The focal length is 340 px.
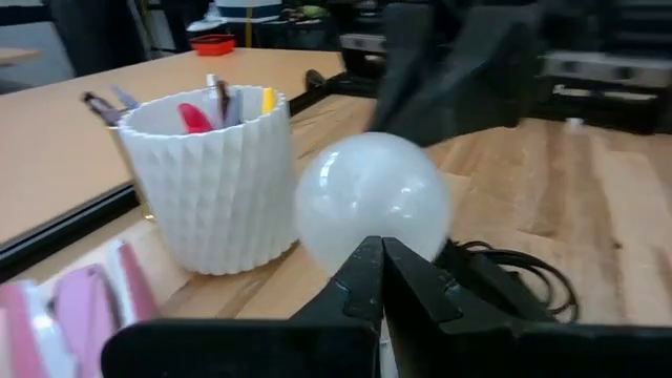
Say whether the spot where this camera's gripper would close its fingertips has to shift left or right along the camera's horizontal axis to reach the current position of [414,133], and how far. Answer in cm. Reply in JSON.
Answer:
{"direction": "right", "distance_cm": 2.3}

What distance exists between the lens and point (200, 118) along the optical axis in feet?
0.74

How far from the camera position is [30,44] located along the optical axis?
273.9 centimetres

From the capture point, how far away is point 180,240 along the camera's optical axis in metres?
0.25

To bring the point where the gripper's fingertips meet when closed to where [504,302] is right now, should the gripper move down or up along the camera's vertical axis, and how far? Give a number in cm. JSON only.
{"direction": "down", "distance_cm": 4.8}

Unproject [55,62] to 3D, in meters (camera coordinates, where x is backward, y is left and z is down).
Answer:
(-2.878, 2.435, -1.115)

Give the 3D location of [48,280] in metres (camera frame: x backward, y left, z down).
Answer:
(-0.279, 0.241, 0.074)

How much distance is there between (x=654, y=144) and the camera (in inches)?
16.86

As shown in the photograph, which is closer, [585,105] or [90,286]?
[90,286]

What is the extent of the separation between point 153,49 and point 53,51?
117.4 cm

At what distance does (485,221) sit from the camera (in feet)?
1.04

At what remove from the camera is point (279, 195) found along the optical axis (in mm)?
257

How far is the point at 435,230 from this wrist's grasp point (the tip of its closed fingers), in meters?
0.04

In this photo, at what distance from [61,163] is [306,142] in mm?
351

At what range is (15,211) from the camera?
378 millimetres

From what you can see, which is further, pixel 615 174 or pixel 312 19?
pixel 312 19

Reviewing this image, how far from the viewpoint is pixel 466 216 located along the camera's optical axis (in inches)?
12.71

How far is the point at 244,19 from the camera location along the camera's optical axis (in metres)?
2.28

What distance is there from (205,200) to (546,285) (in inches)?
9.95

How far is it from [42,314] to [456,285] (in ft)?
0.85

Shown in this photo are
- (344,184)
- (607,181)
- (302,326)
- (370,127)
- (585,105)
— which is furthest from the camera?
(585,105)

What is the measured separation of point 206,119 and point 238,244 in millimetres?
92

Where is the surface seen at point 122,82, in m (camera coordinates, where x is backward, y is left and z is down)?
(-0.888, 0.573, -0.291)

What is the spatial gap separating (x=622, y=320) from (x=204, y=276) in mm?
301

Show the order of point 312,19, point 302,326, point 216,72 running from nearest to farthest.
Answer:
1. point 302,326
2. point 216,72
3. point 312,19

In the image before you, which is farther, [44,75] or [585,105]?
[44,75]

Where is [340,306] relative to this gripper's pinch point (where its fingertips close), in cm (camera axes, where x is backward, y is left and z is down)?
(4.8, 1.0, 0.2)
